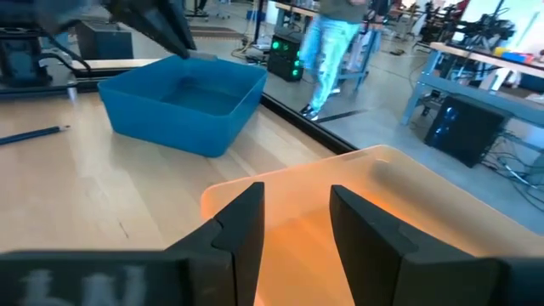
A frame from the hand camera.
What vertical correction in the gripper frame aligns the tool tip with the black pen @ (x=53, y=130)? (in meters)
0.047 meters down
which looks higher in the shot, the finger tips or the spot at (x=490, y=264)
the finger tips
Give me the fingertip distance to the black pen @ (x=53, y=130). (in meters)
0.402 meters
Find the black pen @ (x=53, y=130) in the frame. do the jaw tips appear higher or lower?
lower
